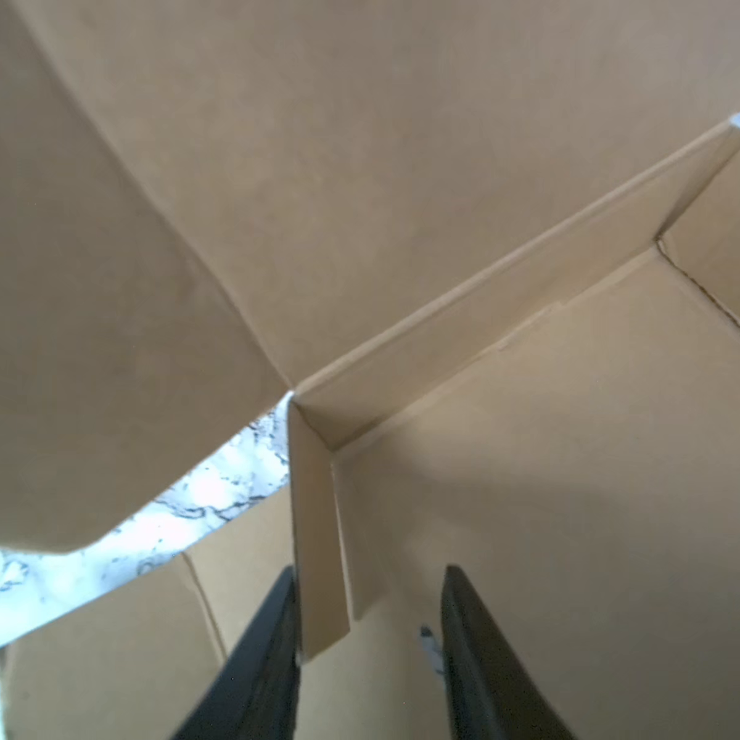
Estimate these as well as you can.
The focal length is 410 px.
| TCP lateral offset to the tan corrugated-cardboard paper box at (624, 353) | right: 90 mm |
| the tan corrugated-cardboard paper box approach depth from the jaw tips | 76 mm |
